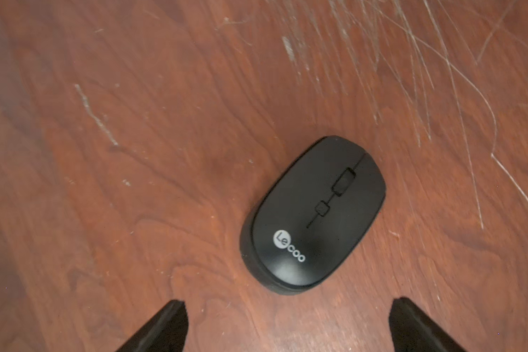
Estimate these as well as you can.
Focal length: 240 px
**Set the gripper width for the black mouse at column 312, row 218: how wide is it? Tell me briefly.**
Roughly 5.8 cm.

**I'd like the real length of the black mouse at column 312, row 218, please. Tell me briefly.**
close to 9.7 cm

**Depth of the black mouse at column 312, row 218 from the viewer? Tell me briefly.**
Around 13.7 cm.

